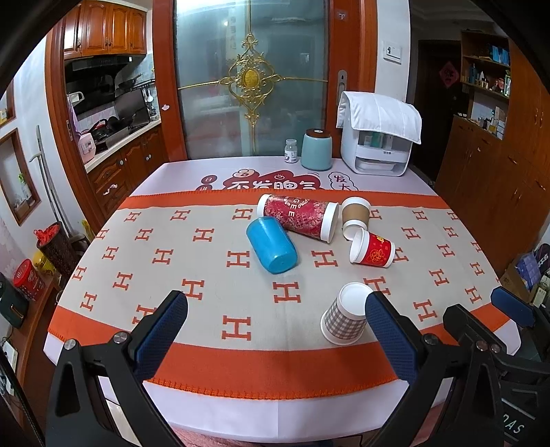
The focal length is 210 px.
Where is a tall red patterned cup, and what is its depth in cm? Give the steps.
Pixel: (310, 218)
Edges: (294, 231), (299, 197)
Size in the image = sqrt((299 - 294)^2 + (231 - 197)^2) = 34 px
True size: about 7.2 cm
Distance from the camera = focal length * true size / size in the image = 210 * 7.2 / 34 = 44.5 cm
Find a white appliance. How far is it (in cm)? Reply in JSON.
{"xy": [381, 126], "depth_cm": 56.5}
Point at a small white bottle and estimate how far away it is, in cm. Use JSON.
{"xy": [291, 149], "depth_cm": 75.2}
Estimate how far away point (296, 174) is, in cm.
70.9
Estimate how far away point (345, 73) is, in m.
0.616
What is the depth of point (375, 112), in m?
0.551
